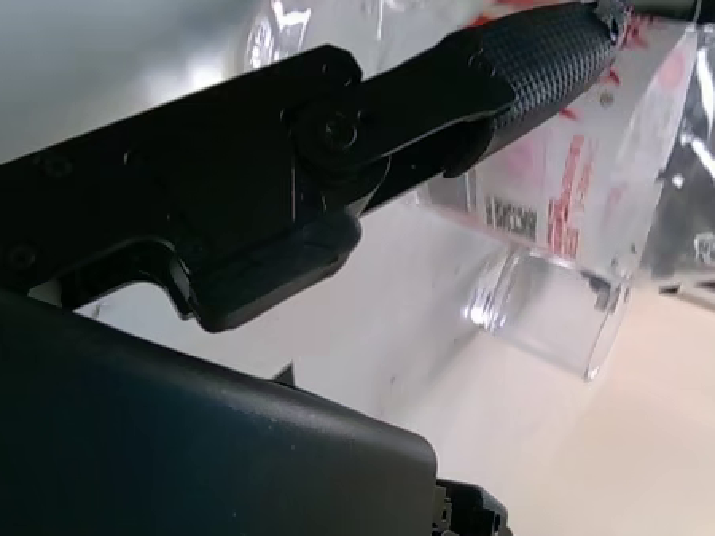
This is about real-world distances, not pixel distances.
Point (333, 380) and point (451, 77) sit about 0.205 meters from each other.
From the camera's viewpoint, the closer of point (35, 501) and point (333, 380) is point (35, 501).
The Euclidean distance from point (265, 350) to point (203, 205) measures 0.157 meters.
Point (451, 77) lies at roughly 0.087 meters from the camera.
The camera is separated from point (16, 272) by 0.066 meters.
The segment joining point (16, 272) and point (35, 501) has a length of 0.025 meters.
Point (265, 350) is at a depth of 0.225 meters.
